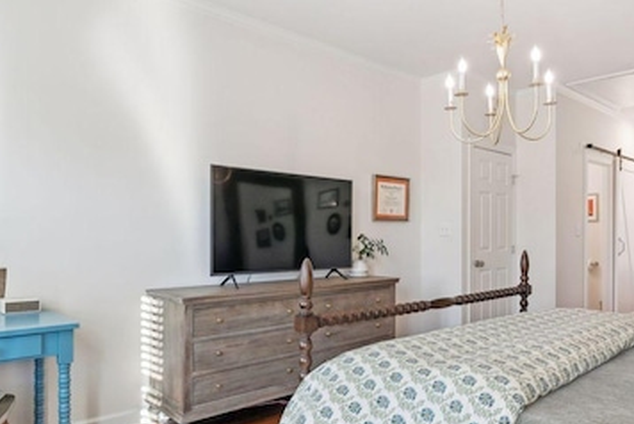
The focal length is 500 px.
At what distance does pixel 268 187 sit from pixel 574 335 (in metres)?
2.15

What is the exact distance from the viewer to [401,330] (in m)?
4.43

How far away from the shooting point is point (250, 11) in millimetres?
3506

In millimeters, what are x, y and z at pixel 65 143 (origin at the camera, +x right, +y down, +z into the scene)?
(-1343, -356, 2909)

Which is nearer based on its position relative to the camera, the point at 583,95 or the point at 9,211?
the point at 9,211

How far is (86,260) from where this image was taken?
9.59ft

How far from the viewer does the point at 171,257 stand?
3.24 meters

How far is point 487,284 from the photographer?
4.76 metres

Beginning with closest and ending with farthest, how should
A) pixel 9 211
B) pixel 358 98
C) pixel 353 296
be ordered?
1. pixel 9 211
2. pixel 353 296
3. pixel 358 98

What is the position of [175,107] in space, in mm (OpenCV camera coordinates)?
(-859, -633, 3290)

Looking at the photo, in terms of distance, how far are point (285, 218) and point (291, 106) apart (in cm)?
89

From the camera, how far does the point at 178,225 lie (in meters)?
3.27

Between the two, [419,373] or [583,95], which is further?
[583,95]

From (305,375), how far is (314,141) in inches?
90.2

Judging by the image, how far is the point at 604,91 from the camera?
515 cm

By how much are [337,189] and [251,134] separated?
2.42 feet

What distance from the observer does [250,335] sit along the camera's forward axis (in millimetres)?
2976

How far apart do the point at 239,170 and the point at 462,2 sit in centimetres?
179

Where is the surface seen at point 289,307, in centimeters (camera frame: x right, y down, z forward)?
(-16, 61, 313)

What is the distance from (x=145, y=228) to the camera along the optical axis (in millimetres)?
3136

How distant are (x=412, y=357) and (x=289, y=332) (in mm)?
1513

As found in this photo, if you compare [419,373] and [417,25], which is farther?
[417,25]

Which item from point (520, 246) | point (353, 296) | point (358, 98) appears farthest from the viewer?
point (520, 246)
